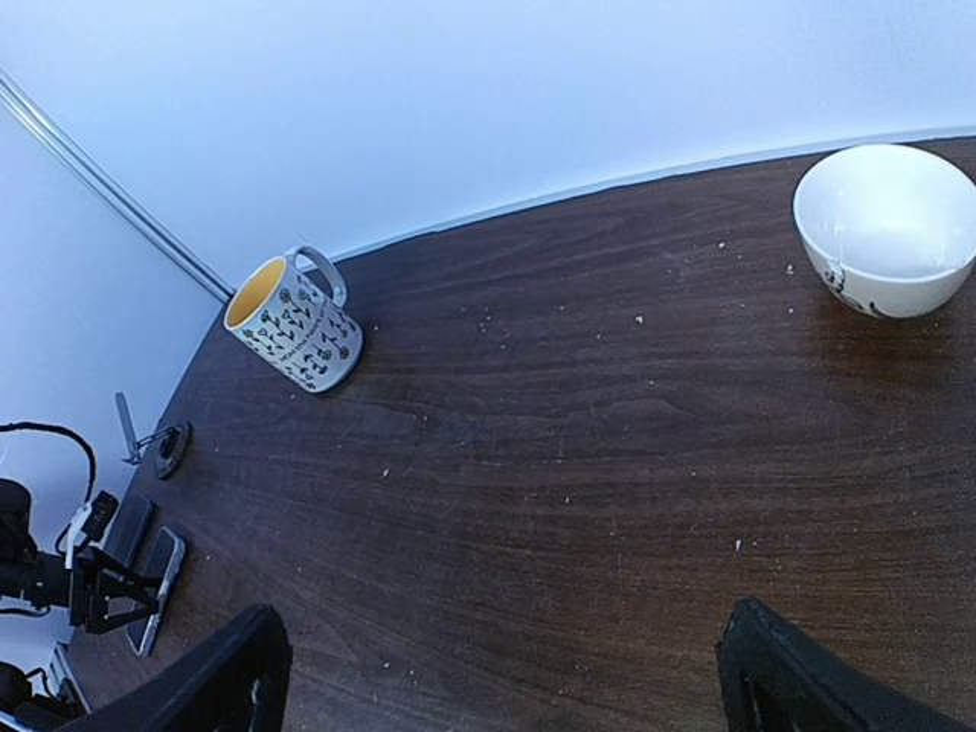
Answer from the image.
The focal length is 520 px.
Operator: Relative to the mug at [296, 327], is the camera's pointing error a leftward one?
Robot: No.
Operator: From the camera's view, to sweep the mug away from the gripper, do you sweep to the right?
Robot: No.
